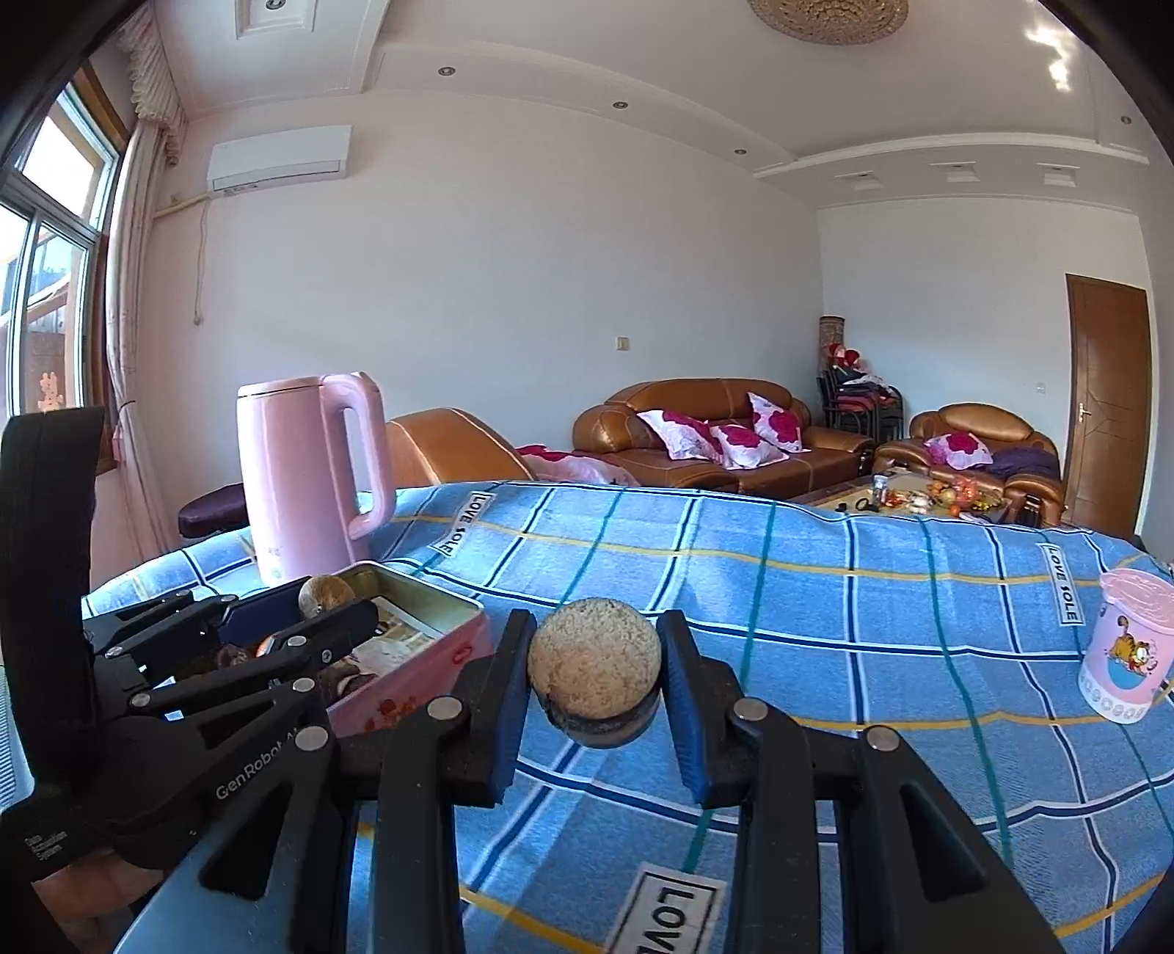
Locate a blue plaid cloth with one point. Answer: (844, 624)
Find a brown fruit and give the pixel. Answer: (325, 593)
